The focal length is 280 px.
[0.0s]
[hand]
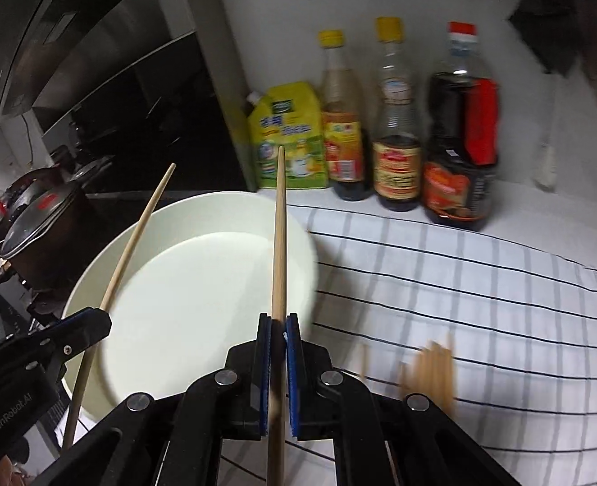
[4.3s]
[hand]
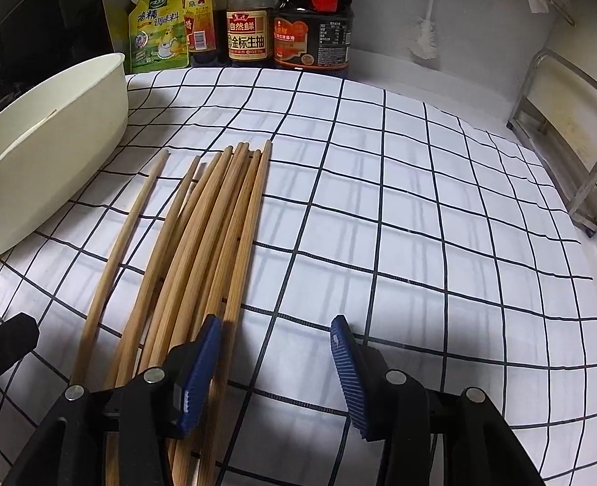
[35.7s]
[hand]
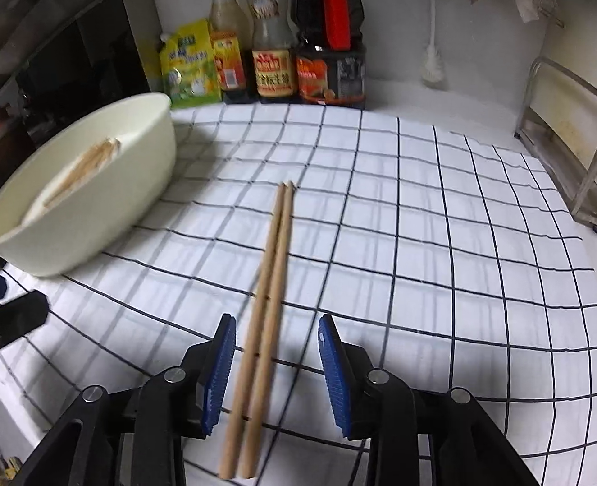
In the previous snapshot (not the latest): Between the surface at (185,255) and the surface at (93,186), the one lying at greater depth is the surface at (93,186).
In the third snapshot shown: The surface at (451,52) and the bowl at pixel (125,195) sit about 49.2 cm from each other.
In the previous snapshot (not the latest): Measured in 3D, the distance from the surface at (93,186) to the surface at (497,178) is 37.5 cm.
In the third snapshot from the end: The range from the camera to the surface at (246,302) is 27.8 cm.
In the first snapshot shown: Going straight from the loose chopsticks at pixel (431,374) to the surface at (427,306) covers 7.6 cm.
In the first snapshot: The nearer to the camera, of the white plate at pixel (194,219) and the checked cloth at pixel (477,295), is the checked cloth.
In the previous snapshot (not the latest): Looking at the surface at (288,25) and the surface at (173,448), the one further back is the surface at (288,25).
